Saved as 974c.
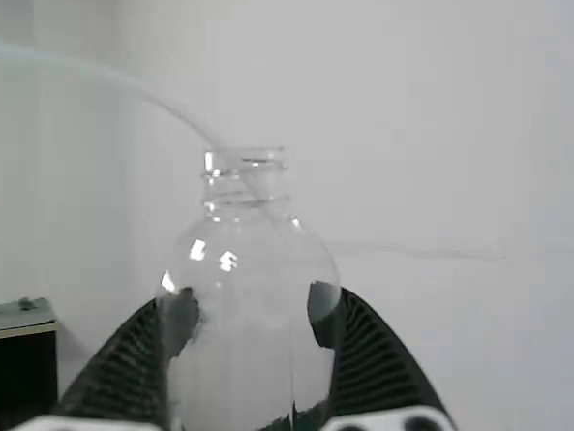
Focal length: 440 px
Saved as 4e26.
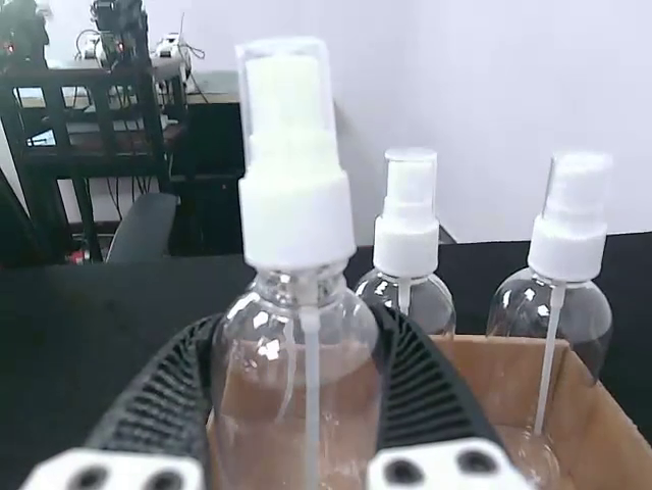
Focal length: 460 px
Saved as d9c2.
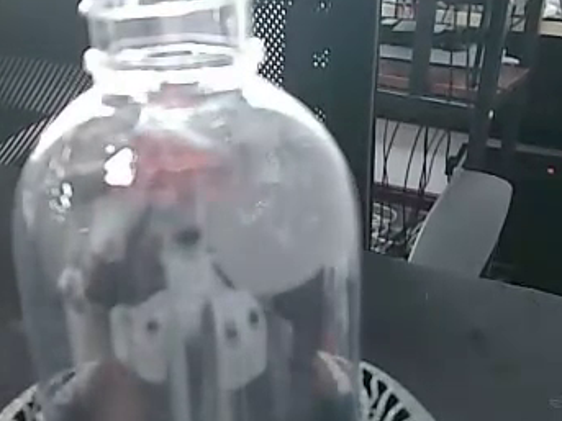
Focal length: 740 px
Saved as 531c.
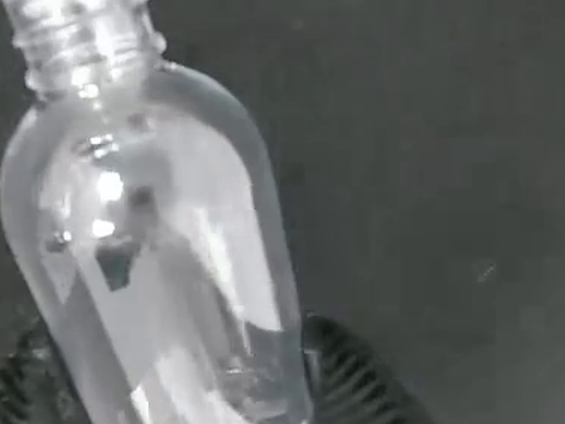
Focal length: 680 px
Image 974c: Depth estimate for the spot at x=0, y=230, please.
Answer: 1.25 m
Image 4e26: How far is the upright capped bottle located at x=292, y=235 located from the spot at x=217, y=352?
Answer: 0.04 m
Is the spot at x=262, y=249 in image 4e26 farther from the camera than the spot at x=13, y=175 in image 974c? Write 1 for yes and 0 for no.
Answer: 0
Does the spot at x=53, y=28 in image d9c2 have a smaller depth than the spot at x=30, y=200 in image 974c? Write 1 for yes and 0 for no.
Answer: 1
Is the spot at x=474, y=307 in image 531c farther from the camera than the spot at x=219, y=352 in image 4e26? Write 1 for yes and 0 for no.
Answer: 1
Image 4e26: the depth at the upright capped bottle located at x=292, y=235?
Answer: 0.09 m
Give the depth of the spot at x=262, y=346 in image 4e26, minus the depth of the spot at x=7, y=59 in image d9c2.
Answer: -0.48 m
